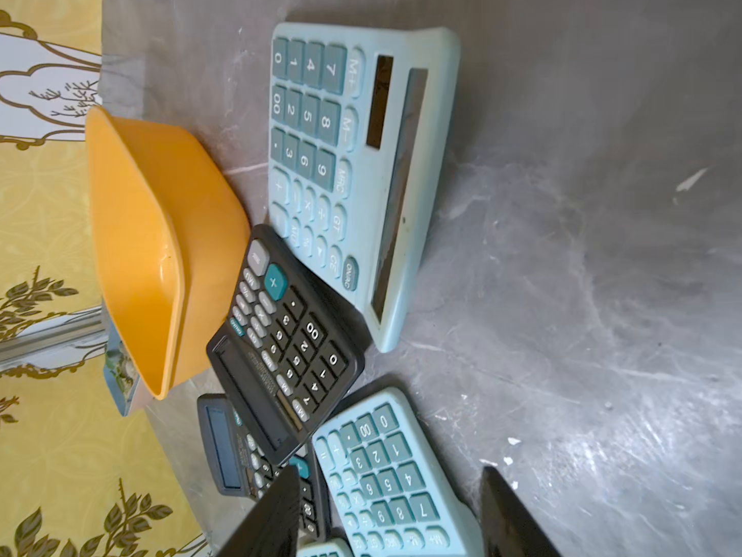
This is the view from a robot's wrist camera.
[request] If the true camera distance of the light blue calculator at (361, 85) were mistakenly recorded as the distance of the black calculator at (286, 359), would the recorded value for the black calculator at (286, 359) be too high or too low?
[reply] Too low
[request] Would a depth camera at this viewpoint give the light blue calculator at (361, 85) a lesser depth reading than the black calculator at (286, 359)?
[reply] Yes
